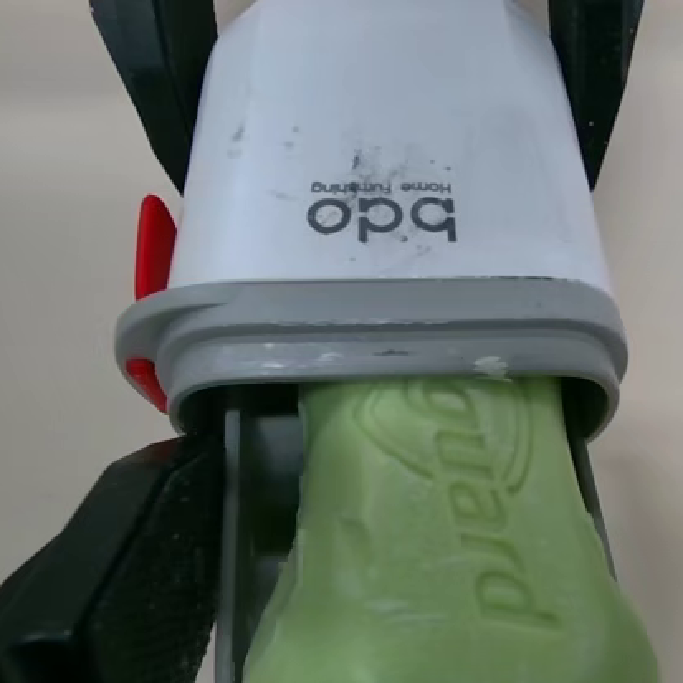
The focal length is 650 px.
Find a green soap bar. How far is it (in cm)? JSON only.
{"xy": [450, 645], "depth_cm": 6.7}
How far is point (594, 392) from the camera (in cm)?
8.8
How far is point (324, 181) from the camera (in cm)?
8.7
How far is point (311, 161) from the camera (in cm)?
8.8
